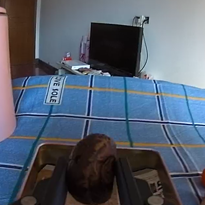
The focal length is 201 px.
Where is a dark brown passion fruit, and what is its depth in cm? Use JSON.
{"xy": [93, 170], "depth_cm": 10.2}
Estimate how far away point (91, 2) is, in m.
2.305
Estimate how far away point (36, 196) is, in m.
0.084
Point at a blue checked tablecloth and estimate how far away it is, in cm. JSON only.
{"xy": [131, 111], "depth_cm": 41.5}
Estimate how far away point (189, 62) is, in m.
1.388
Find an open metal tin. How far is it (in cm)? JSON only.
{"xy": [158, 161], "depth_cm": 22.6}
